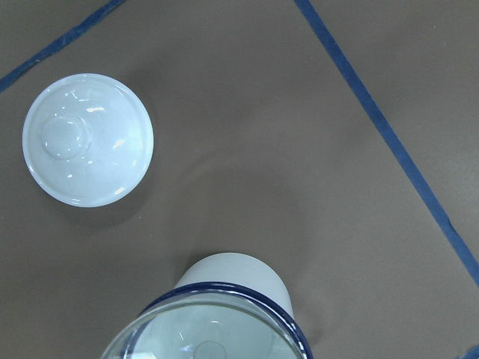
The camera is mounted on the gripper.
the white knobbed lid at <87, 140> grip opening: 106 millimeters
the white knobbed lid at <87, 140> camera range: 252 millimeters
